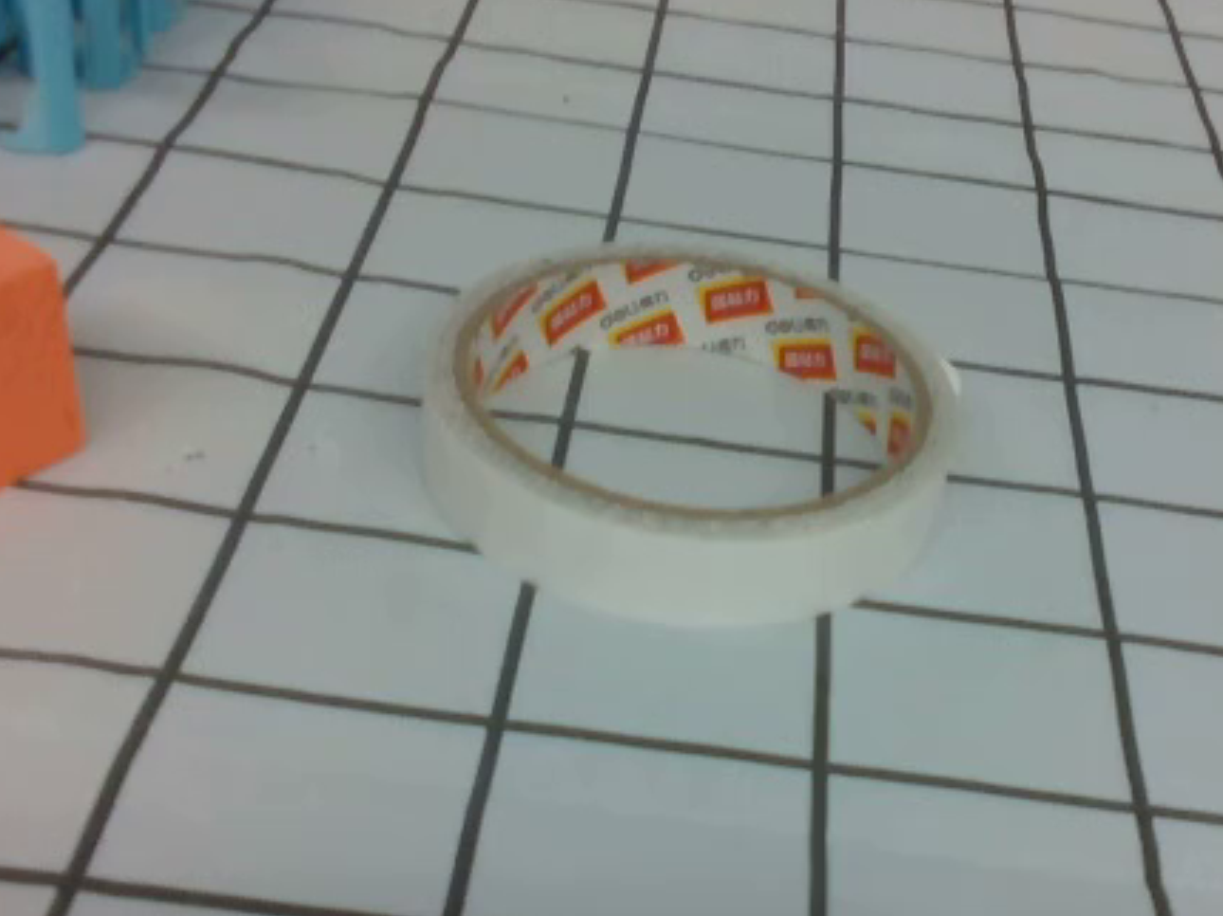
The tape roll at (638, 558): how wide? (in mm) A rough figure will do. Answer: 94
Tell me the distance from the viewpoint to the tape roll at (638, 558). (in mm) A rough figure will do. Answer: 291
